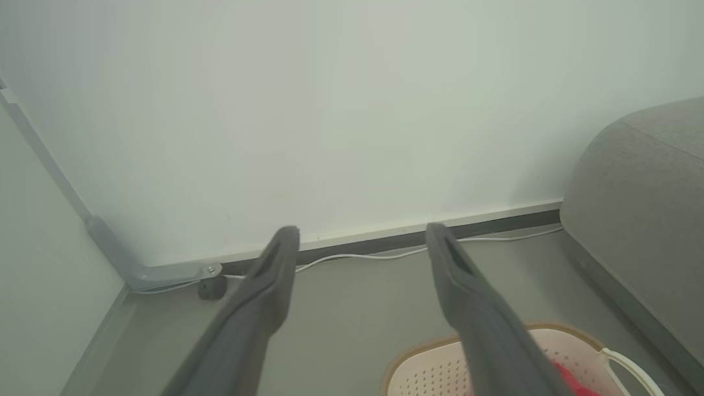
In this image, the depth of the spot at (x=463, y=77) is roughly 54.7 cm.
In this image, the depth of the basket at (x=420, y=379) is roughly 41.6 cm.
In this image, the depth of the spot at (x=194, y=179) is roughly 62.3 cm.
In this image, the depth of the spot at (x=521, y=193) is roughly 72.6 cm.
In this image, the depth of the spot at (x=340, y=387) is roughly 52.4 cm.
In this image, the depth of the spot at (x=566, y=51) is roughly 53.0 cm.
